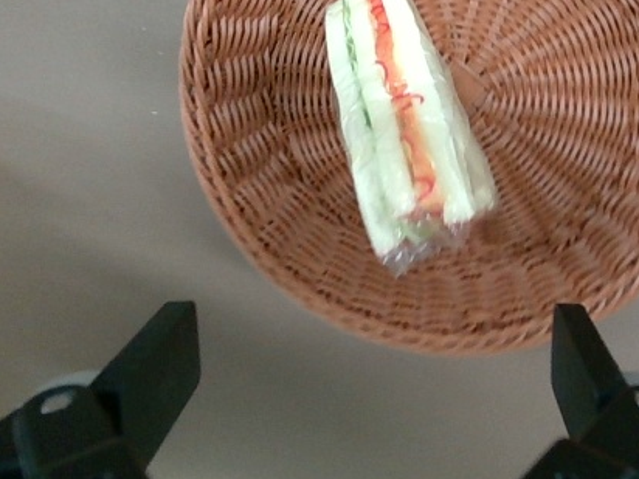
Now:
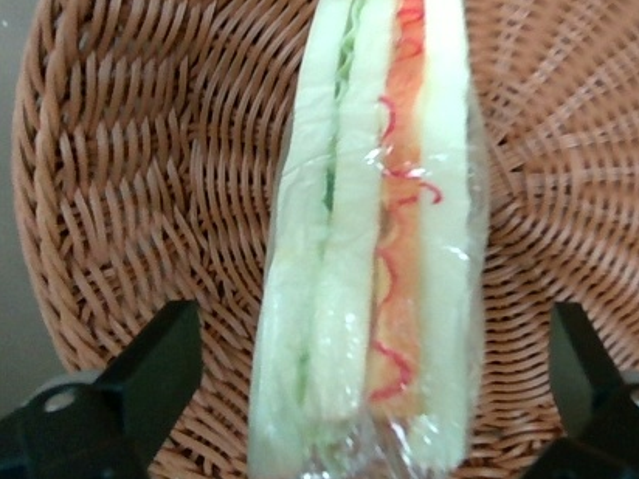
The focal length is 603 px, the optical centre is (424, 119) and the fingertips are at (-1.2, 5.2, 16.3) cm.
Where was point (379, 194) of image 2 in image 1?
[391, 109]
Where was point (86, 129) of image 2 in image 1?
[229, 148]
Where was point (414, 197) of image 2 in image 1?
[410, 103]
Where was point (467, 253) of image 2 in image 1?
[445, 118]
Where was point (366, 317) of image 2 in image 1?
[406, 167]
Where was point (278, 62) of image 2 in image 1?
[317, 68]
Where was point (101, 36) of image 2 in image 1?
[217, 93]
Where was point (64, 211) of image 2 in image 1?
[237, 198]
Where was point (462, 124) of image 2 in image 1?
[423, 58]
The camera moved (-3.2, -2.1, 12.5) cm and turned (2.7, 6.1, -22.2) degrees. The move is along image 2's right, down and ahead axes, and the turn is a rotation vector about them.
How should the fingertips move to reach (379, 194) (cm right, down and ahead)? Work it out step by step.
Match in image 1: (391, 109)
Lens distortion: small
With the camera's turn undone = (391, 109) rotated by (-2.7, -6.1, 22.2) degrees = (328, 113)
Parallax in y = 113 - 194 = -81 px
Pixels from centre = 113 - 119 = -6 px
Depth = (focal length * move down - pixels from centre * move ahead) / parallax = (603 * (-2.1) - (-6) * 12.5) / (-81) = (-1266.3 - (-75)) / (-81) = -1191.3 / (-81) = 14.7 cm
Right of the camera = (x - centre x) * depth / focal length = (379 - 424) * 14.7 / 603 = -1.1 cm
Down from the camera = (y - centre y) * depth / focal length = (194 - 119) * 14.7 / 603 = 1.8 cm
Offset = (right, down, depth) - fingertips = (-1.1, 1.8, 14.7) - (-1.2, 5.2, 16.3) = (0.1, -3.4, -1.6) cm
Between the fingers? no
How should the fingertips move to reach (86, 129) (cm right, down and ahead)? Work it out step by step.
Match in image 1: (229, 148)
Lens distortion: small
With the camera's turn undone = (229, 148) rotated by (-2.7, -6.1, 22.2) degrees = (155, 86)
Parallax in x = 155 - 86 = 69 px
Pixels from centre = 155 - 424 = -269 px
Depth = (focal length * move right - pixels from centre * move ahead) / parallax = (603 * (-3.2) - (-269) * 12.5) / 69 = (-1929.6 - (-3362.5)) / 69 = 1432.9 / 69 = 20.8 cm
Right of the camera = (x - centre x) * depth / focal length = (86 - 424) * 20.8 / 603 = -11.7 cm
Down from the camera = (y - centre y) * depth / focal length = (129 - 119) * 20.8 / 603 = 0.3 cm
Offset = (right, down, depth) - fingertips = (-11.7, 0.3, 20.8) - (-1.2, 5.2, 16.3) = (-10.5, -4.9, 4.5) cm
Between the fingers? no
